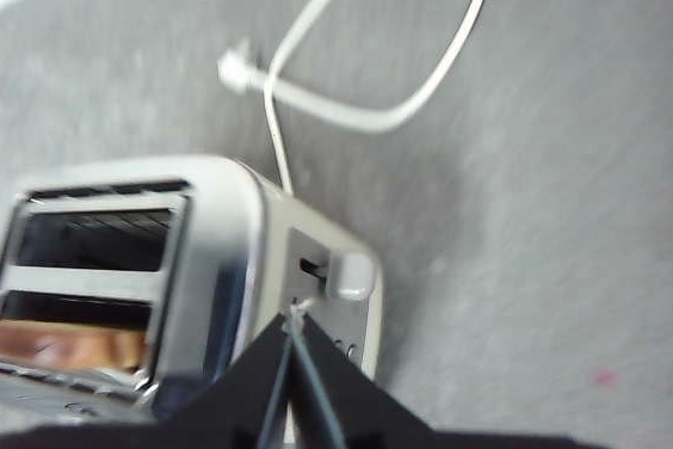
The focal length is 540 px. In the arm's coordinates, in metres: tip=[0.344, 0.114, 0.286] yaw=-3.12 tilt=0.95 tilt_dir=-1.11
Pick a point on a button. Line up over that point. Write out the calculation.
Button: pixel (351, 275)
Where the gripper would land: (513, 424)
Error right in the picture ≈ -0.044 m
Error up in the picture ≈ 0.062 m
Picture right, in the arm's axes = (cos(yaw), sin(yaw)) = (cos(-3.12), sin(-3.12)) = (-1.000, -0.022)
Picture up, in the arm's axes = (-sin(yaw), cos(yaw)) = (0.022, -1.000)
Move = error right · picture right + error up · picture up = -0.044 · (-1.000, -0.022) + 0.062 · (0.022, -1.000) = (0.045, -0.061) m
New position = tip + move = (0.344, 0.114) + (0.045, -0.061) = (0.389, 0.053) m
Distance to move = √(0.045² + (-0.061)²) = 0.076 m
Lined up to begin with (within 0.02 m)? 0.076 ≥ 0.02, so no
